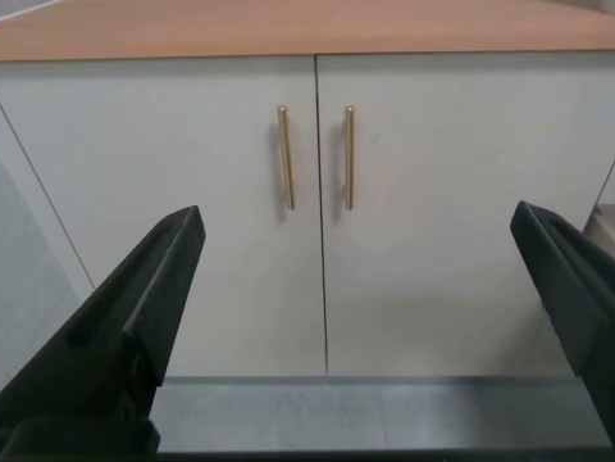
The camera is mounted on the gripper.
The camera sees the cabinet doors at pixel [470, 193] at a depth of 0.537 m.
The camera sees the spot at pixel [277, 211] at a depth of 0.568 m.
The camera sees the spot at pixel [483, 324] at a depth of 0.704 m.
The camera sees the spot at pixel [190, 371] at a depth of 0.818 m.
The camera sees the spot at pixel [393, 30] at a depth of 0.438 m.
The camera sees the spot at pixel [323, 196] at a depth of 0.550 m.
